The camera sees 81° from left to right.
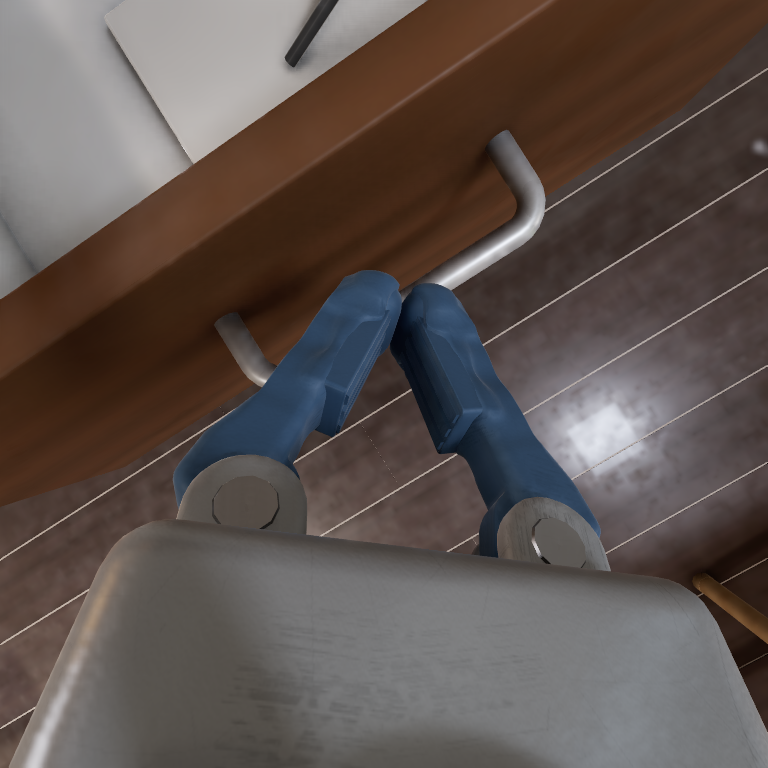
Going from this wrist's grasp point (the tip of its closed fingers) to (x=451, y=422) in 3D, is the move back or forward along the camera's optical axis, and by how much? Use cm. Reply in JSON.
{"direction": "back", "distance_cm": 2.7}

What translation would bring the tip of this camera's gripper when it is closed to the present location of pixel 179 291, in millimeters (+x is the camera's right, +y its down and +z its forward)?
(-62, -6, 7)

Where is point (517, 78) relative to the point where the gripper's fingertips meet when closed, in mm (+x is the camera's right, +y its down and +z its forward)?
(35, -67, 6)

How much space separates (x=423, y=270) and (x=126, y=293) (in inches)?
8.35

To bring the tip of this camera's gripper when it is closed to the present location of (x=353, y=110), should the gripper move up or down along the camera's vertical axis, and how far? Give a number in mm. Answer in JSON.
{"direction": "up", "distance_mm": 46}

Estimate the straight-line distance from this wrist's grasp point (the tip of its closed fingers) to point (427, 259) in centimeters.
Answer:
16.4

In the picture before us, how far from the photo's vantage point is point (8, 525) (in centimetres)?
93.1

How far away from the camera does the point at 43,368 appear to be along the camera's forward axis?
0.124 meters

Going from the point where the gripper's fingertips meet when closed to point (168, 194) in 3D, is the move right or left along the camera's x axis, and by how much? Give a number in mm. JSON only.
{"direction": "left", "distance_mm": 57}

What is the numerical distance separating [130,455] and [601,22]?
0.332 metres

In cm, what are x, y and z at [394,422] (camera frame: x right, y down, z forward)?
(2.0, 7.5, 86.1)

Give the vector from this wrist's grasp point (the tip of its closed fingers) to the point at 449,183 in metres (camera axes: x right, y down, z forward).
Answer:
(0.023, -0.058, 0.053)

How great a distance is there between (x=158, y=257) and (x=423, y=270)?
208mm

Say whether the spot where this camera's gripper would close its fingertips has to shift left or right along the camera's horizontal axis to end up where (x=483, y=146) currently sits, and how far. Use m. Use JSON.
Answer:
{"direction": "right", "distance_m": 0.033}

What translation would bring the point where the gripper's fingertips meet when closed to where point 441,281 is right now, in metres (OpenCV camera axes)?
(0.017, -0.016, 0.038)

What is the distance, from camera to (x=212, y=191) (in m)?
0.111

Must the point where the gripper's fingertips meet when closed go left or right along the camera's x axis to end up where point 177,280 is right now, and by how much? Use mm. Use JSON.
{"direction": "left", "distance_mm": 60}

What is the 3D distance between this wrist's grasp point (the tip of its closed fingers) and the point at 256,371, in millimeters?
69

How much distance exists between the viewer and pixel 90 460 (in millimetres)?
253

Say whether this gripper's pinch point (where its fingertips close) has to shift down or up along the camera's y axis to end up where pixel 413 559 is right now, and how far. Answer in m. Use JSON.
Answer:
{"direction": "down", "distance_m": 0.040}
